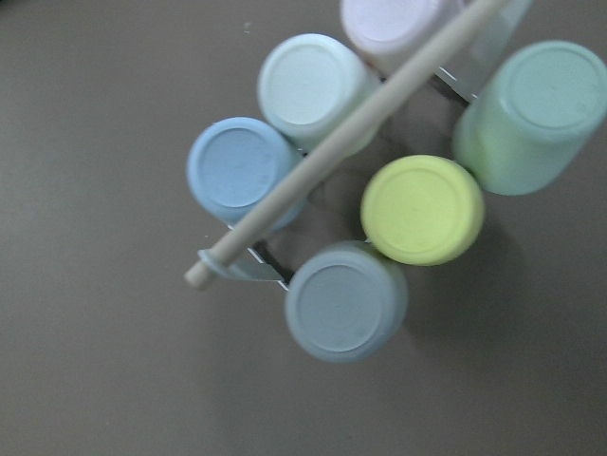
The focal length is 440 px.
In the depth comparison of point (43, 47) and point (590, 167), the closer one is point (590, 167).
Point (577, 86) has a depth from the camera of 8.4 inches.
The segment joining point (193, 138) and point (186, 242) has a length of 3.9 inches.
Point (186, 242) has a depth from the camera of 15.8 inches.
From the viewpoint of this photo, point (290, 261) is 15.1 inches away.
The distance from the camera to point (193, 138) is 16.3 inches.
